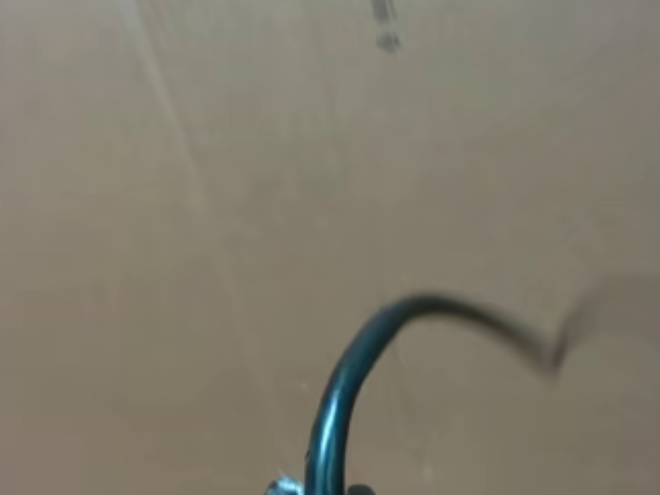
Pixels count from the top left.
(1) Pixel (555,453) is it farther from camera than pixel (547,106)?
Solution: Yes
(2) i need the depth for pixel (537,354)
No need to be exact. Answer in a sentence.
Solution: Pixel (537,354) sits 0.54 m from the camera.
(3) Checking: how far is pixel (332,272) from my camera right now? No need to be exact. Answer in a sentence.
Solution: In camera coordinates, pixel (332,272) has a depth of 0.56 m.
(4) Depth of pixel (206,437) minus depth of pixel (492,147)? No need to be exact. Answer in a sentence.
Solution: Along the optical axis, pixel (206,437) is offset behind pixel (492,147) by 0.22 m.
